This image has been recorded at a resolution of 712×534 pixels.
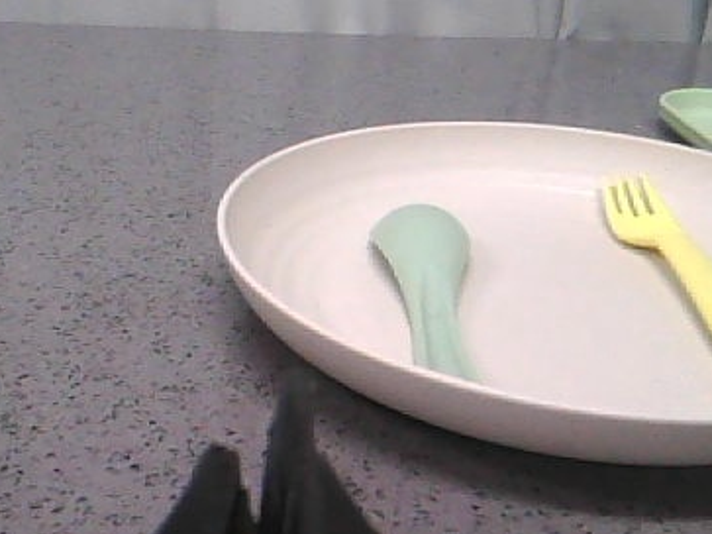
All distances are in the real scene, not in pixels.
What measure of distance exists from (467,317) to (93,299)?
12.6 cm

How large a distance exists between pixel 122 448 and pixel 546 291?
0.16 m

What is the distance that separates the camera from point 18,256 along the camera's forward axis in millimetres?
346

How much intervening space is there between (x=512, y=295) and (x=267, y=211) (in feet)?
0.30

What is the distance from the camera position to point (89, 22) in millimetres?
716

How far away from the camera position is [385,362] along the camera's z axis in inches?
9.37

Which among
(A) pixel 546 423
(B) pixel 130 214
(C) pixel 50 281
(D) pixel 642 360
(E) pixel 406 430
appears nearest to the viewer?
(A) pixel 546 423

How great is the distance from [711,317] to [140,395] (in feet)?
0.59

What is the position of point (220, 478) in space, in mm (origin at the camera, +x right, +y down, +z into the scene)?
(-16, 25, 111)

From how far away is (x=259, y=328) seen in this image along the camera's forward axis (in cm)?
31.0

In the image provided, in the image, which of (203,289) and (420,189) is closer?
(203,289)

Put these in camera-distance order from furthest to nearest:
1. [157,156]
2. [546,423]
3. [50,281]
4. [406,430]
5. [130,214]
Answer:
[157,156], [130,214], [50,281], [406,430], [546,423]

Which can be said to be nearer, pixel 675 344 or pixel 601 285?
pixel 675 344

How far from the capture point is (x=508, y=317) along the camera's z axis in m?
0.32

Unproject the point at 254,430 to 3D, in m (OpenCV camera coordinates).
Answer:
(-0.028, 0.044, 0.258)

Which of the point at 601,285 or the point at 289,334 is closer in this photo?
the point at 289,334

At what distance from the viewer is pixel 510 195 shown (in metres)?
0.41

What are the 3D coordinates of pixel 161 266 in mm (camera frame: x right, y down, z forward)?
(-71, 0, 348)

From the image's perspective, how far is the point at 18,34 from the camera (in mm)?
676

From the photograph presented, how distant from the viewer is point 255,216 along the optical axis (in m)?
0.34

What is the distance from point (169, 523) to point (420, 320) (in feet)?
0.69

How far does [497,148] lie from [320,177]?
8.6 centimetres

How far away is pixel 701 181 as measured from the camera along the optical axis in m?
0.40
